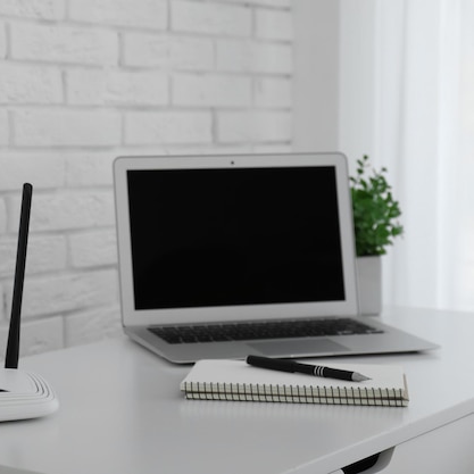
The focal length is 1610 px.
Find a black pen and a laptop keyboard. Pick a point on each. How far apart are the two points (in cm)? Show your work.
Black pen: at (304, 368), depth ~ 164.9 cm
Laptop keyboard: at (262, 331), depth ~ 192.5 cm
Gap across the image ~ 2.9 cm
Depth gap = 192.5 - 164.9 = 27.6 cm
Straight-line distance = sqrt(gap across the image**2 + depth gap**2) = sqrt(2.9**2 + 27.6**2) = 27.8 cm
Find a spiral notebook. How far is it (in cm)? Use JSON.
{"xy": [293, 384], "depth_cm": 161.2}
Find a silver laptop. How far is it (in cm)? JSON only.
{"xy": [243, 258], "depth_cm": 198.6}
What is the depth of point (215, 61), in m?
2.330
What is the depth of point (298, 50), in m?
2.477
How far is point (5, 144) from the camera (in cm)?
200.4
